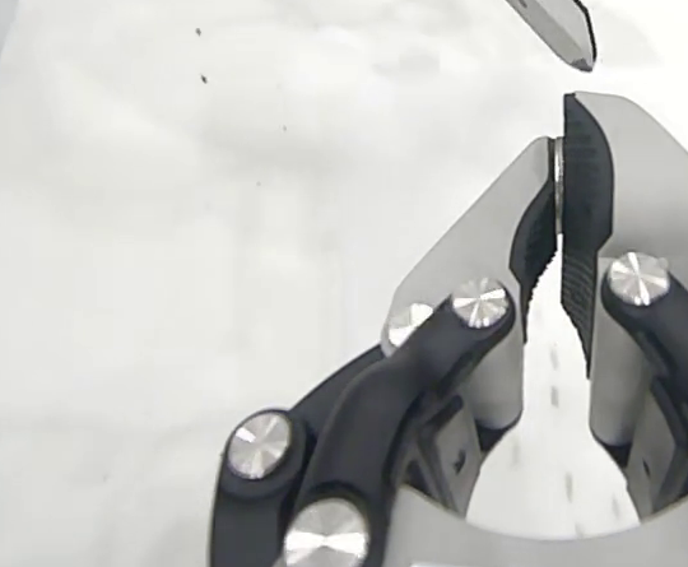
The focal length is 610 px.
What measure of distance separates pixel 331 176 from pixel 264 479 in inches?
7.88

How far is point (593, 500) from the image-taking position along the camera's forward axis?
219mm

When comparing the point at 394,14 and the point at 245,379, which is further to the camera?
the point at 394,14

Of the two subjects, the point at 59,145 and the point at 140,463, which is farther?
the point at 59,145

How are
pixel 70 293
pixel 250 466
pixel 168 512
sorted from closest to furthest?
pixel 250 466 → pixel 168 512 → pixel 70 293

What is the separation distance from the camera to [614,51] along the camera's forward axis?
27.5cm

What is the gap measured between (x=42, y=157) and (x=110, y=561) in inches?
6.22

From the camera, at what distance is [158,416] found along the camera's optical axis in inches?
9.81

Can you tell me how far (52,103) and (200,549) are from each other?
19.3 centimetres

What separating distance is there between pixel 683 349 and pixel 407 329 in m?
0.038

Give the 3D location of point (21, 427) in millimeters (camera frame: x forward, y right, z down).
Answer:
(255, -108, 47)

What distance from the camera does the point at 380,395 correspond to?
83mm

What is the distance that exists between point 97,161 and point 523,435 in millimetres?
206

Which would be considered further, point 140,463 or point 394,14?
point 394,14

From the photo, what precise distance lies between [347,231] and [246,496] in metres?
0.186

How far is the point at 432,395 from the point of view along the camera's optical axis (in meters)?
0.083

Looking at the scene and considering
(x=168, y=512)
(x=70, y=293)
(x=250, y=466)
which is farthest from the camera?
(x=70, y=293)

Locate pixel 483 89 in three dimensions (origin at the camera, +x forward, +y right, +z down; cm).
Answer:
(27.5, 6.4, -9.0)

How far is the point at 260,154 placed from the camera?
27.6 centimetres

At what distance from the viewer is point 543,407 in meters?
0.230

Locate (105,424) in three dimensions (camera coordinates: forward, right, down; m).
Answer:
(0.251, -0.079, 0.046)

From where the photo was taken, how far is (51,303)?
0.268 metres

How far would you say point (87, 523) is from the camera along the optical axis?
242 mm
